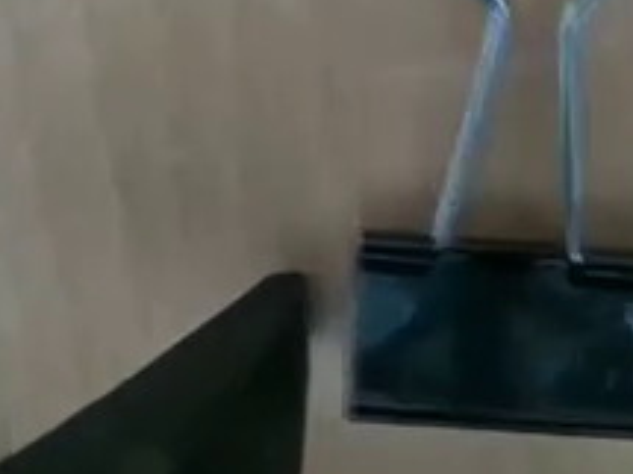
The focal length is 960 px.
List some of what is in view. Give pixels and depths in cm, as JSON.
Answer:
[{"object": "black binder clip", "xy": [507, 337], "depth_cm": 10.0}]

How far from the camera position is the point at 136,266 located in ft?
0.355

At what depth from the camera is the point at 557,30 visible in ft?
0.299

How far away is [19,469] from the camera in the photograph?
0.222 ft

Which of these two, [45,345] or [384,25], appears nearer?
[384,25]

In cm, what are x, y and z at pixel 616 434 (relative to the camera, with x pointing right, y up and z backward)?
(3.2, -2.1, -10.0)

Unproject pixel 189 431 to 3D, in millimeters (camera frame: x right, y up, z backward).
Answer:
(-9, -14, -71)

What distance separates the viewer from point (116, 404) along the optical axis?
7.7cm

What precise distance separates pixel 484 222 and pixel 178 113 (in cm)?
3.4

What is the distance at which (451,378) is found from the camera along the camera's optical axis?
101 mm

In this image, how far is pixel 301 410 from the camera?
10.1 centimetres

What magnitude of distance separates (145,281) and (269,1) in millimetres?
35

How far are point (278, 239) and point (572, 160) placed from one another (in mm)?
33

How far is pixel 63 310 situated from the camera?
11.2 cm

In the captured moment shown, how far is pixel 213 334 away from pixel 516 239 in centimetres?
3.4

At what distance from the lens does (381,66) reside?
95mm
